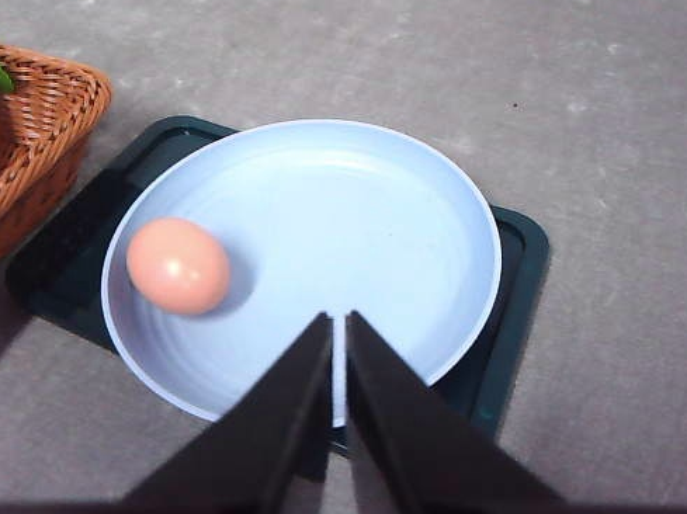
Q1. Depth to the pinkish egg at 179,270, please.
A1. 30 centimeters

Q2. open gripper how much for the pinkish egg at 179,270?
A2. 5 centimeters

